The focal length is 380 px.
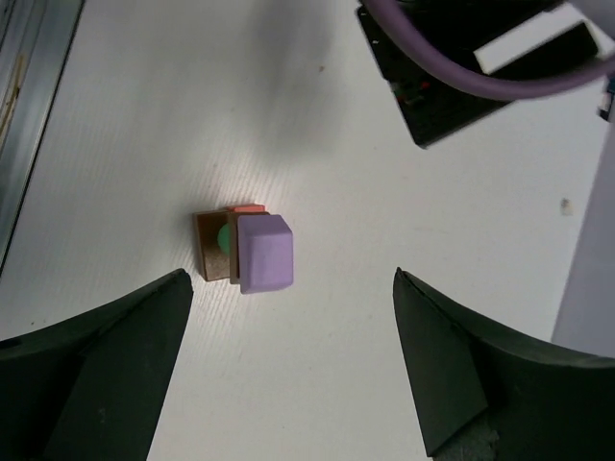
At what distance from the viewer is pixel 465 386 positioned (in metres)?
0.082

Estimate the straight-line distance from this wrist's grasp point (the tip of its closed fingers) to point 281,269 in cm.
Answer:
9.1

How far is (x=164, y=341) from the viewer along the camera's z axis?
0.399 feet

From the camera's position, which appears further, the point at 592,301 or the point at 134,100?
the point at 592,301

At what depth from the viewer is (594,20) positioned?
0.570 meters

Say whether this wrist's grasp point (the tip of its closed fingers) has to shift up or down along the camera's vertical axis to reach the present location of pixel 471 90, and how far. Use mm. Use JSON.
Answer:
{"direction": "up", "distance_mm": 86}

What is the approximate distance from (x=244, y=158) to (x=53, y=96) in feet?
0.524

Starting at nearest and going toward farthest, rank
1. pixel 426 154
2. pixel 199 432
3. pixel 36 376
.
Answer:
pixel 36 376 < pixel 199 432 < pixel 426 154

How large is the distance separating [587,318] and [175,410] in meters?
0.591

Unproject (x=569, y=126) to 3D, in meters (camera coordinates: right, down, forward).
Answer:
(0.385, -0.162, 0.548)

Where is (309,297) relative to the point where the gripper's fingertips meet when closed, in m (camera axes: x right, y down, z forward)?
(0.009, 0.049, 0.255)

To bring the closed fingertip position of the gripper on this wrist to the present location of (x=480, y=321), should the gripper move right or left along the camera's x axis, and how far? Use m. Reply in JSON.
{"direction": "right", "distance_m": 0.050}

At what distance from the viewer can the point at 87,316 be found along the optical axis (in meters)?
0.094

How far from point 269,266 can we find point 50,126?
0.216 meters

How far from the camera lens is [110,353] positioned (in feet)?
0.292

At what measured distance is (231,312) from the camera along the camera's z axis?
37.1 centimetres

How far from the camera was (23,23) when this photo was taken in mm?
282

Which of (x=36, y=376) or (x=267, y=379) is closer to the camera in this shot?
(x=36, y=376)

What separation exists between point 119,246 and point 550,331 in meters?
0.614

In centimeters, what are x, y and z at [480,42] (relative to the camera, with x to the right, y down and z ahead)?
(9.1, -10.1, 19.5)

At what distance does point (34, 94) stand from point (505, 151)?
0.522 metres

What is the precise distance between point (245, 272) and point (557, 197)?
52.5 cm

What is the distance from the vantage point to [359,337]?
0.436 meters

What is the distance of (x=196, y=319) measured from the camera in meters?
0.358

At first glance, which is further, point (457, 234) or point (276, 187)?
point (457, 234)

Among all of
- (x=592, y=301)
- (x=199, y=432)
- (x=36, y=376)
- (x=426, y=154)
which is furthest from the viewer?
(x=592, y=301)

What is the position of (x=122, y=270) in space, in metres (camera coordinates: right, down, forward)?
(-0.162, 0.030, 0.327)
